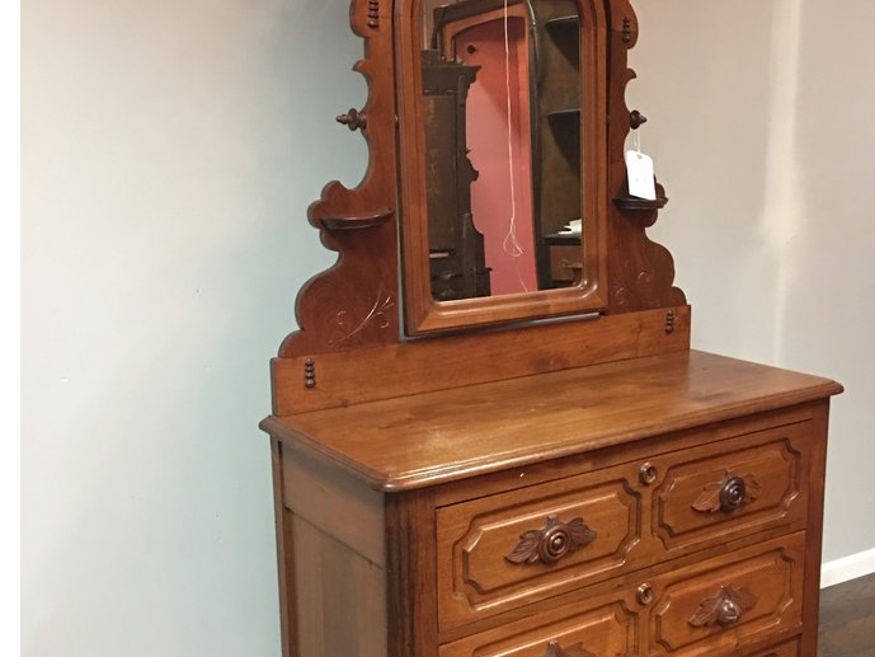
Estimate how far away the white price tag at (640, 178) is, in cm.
203.5
